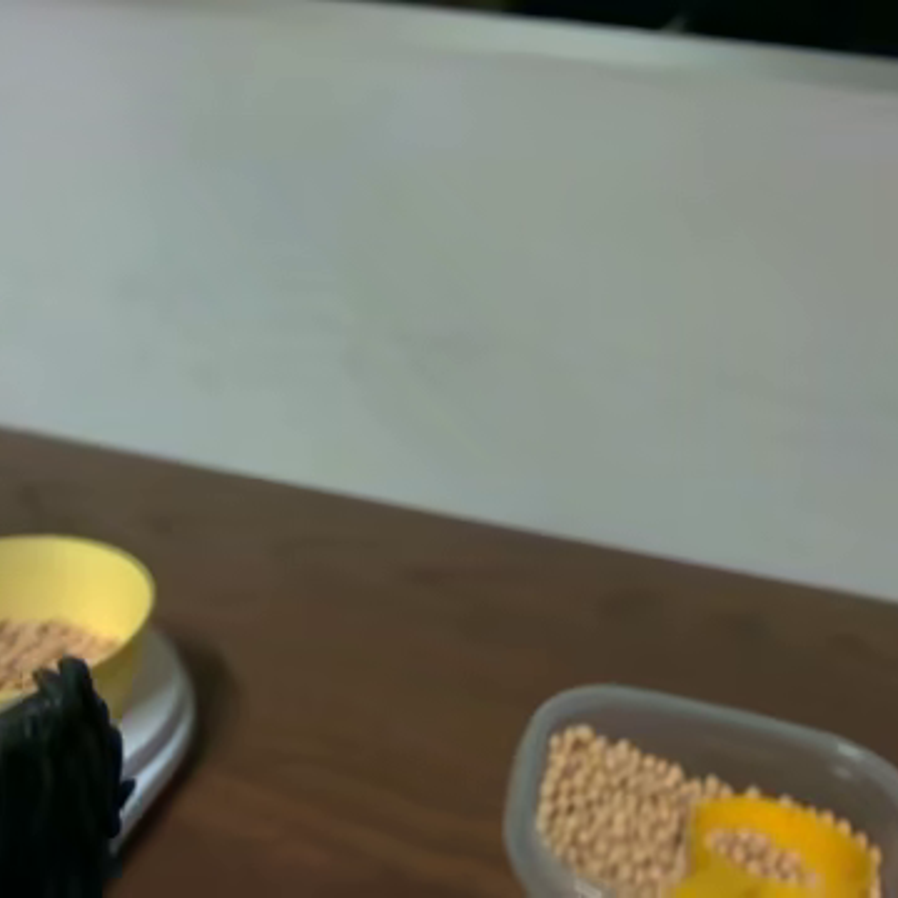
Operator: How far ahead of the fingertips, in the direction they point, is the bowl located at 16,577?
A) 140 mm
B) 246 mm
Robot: B
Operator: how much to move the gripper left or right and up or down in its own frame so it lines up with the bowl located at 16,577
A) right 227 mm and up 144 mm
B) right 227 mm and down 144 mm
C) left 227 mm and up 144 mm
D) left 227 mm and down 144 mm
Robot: D
